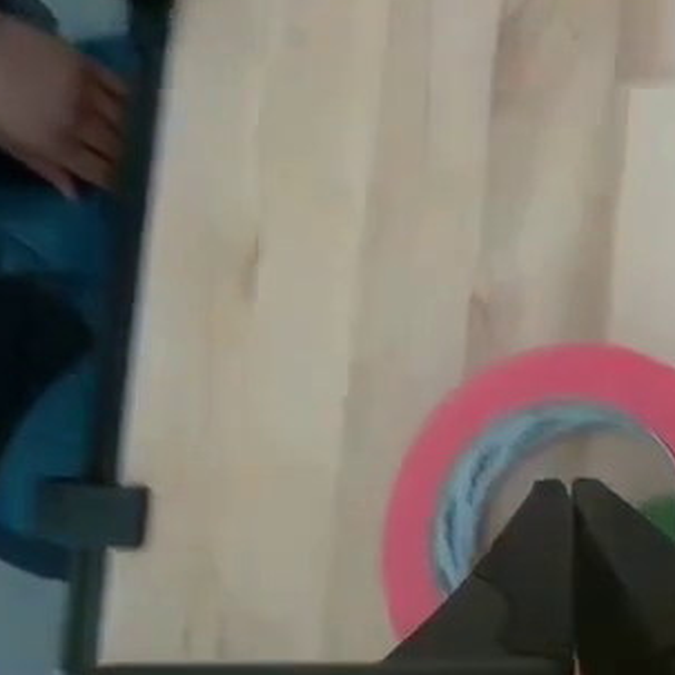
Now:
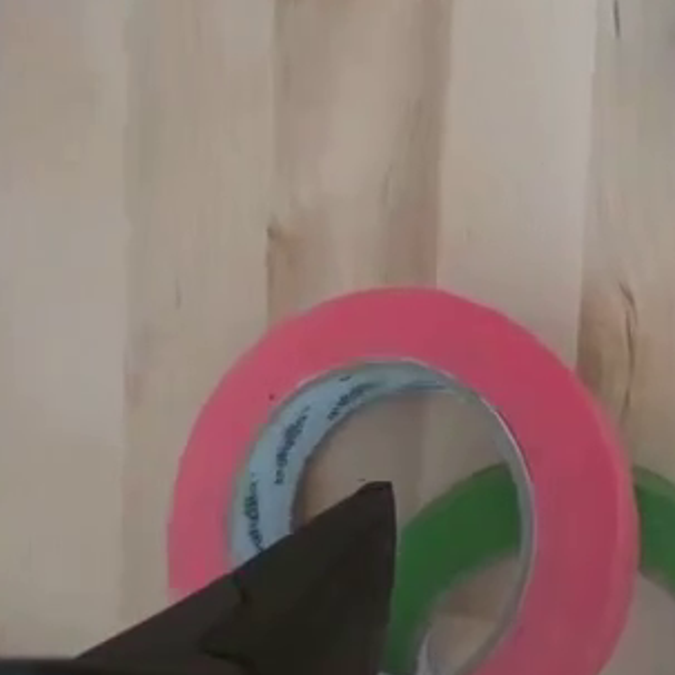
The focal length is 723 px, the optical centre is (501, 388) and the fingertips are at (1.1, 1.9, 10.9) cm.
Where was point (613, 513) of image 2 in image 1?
out of view
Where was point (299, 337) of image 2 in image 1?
[499, 381]
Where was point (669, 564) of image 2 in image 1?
out of view
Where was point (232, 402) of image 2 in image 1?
[438, 433]
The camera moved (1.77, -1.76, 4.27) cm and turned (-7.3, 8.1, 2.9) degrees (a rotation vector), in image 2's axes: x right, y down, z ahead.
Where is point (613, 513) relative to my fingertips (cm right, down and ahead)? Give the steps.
Same point in image 1: out of view, so can't triangulate
Depth by eye: about 15.1 cm
Right of the camera = (x - centre x) * depth / focal length = (613 - 501) * 15.1 / 723 = 2.3 cm
Down from the camera = (y - centre y) * depth / focal length = (513 - 388) * 15.1 / 723 = 2.6 cm
Offset = (right, down, depth) - fingertips = (2.3, 2.6, 15.1) - (1.1, 1.9, 10.9) = (1.2, 0.7, 4.2) cm
Is that point where the fingertips would close? no
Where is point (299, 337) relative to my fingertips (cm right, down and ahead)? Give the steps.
Same point in image 1: (499, 381)
Lens distortion: small
Without the rotation = (499, 381) rotated by (7.3, -8.1, -2.9) degrees = (393, 290)
Shift in x = 393 - 299 = 94 px
Pixels from centre = 393 - 501 = -108 px
Depth = (focal length * move right - pixels from centre * move ahead) / shift = (723 * 1.77 - (-108) * 4.27) / 94 = (1279.71 - (-461.16)) / 94 = 1740.87 / 94 = 18.5 cm
Right of the camera = (x - centre x) * depth / focal length = (299 - 501) * 18.5 / 723 = -5.2 cm
Down from the camera = (y - centre y) * depth / focal length = (337 - 388) * 18.5 / 723 = -1.3 cm
Offset = (right, down, depth) - fingertips = (-5.2, -1.3, 18.5) - (1.1, 1.9, 10.9) = (-6.3, -3.2, 7.6) cm
Is that point where the fingertips would close? no
